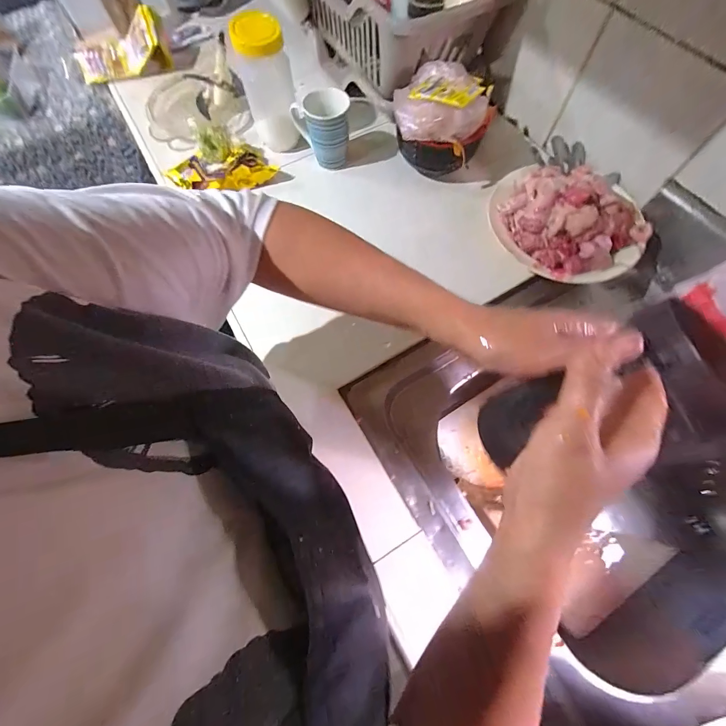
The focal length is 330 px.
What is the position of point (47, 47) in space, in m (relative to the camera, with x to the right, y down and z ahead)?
(-0.729, -0.729, 0.766)

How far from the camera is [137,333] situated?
0.613ft

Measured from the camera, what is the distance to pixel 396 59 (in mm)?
526

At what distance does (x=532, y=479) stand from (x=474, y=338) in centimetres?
10.3

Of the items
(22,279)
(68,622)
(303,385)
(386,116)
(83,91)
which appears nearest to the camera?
(68,622)

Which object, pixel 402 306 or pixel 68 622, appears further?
pixel 402 306

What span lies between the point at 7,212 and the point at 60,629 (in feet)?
0.56

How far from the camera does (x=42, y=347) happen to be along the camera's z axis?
5.75 inches

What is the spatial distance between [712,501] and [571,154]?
1.828 feet

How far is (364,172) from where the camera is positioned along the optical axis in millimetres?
589

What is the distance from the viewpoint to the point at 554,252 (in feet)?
1.51

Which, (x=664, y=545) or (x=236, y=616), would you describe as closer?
(x=236, y=616)

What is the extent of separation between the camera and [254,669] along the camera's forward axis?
14.9cm

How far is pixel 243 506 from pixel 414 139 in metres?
0.52

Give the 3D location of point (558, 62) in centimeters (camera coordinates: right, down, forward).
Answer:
(33.1, -50.8, 55.9)

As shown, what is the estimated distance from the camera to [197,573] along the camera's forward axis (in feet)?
0.51

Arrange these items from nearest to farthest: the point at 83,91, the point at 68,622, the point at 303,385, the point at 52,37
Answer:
the point at 68,622 < the point at 303,385 < the point at 83,91 < the point at 52,37

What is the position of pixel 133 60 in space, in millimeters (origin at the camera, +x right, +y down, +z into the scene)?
(-472, -622, 680)

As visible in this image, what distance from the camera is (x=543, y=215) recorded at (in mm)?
441

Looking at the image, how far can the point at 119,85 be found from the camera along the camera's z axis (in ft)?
2.29

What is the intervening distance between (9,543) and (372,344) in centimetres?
37.1

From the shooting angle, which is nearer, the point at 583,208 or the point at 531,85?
the point at 583,208

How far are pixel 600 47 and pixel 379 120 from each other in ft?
1.10
